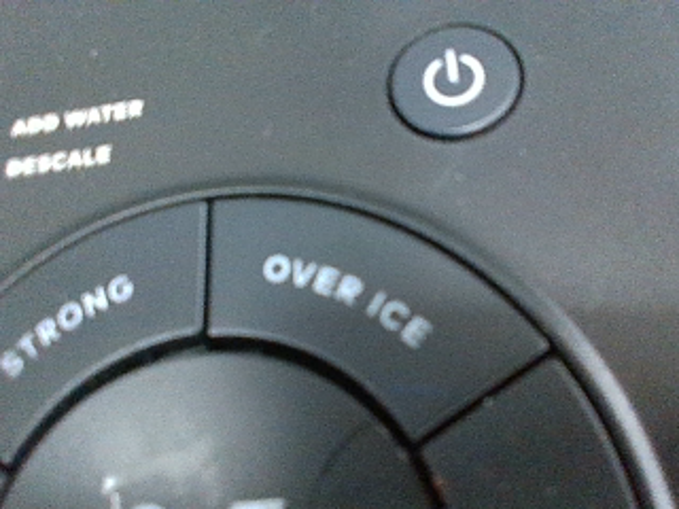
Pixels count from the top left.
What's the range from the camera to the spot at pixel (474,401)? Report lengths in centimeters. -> About 4.9 cm
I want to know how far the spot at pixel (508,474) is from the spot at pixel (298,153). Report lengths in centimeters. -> About 3.3 cm
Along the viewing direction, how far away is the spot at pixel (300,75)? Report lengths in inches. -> About 2.5 in
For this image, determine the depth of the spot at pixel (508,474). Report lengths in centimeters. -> About 4.7 cm
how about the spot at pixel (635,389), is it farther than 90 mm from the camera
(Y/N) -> N
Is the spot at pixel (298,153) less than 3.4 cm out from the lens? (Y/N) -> N
